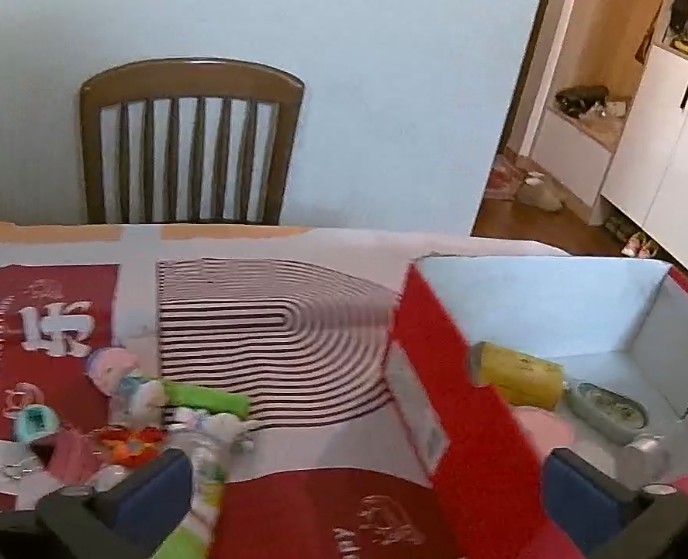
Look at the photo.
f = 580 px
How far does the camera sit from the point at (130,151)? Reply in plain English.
114.8 centimeters, roughly.
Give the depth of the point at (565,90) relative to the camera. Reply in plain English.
296.6 centimeters from the camera.
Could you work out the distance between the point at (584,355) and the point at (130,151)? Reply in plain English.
Straight line: 98.5 centimeters.
